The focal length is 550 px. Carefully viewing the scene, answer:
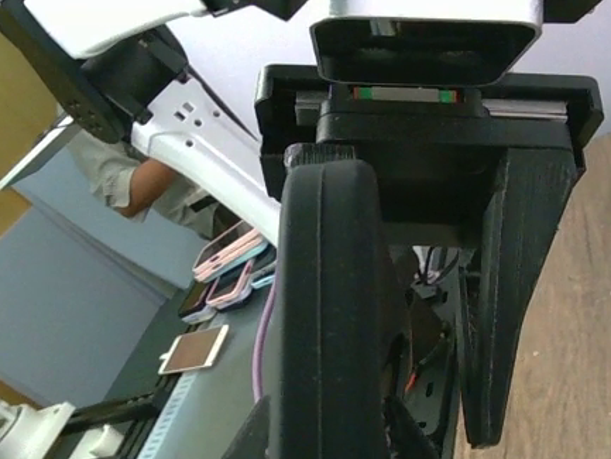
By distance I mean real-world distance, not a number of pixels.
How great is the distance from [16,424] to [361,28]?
1.03 meters

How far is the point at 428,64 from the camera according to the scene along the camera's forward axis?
0.12 meters

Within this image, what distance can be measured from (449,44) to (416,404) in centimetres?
42.5

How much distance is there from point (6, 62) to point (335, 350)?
12.836 ft

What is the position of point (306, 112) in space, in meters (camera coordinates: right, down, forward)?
(0.001, -0.035, 0.166)

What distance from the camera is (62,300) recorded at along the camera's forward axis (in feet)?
10.50

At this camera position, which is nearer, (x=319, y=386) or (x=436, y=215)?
(x=319, y=386)

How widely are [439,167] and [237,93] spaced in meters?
0.67

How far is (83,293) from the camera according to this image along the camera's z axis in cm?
328.8

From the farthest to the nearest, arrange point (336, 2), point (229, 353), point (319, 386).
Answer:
1. point (229, 353)
2. point (336, 2)
3. point (319, 386)

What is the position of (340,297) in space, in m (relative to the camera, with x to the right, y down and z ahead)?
(0.004, 0.008, 0.064)

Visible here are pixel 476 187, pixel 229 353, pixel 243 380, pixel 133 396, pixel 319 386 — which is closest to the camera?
pixel 319 386

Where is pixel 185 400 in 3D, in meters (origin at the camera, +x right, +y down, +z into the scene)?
(-0.173, 0.247, 0.804)

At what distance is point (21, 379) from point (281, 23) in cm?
286.9

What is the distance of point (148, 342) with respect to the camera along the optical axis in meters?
3.27

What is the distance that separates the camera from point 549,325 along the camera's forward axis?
455 millimetres

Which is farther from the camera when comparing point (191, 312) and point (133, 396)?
point (191, 312)

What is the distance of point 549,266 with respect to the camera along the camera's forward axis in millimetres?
503

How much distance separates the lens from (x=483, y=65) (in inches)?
4.84

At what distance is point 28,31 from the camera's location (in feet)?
1.25

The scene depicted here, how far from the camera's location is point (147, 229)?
3510mm

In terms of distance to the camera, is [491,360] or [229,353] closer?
[491,360]

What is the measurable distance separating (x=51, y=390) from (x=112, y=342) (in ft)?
1.36
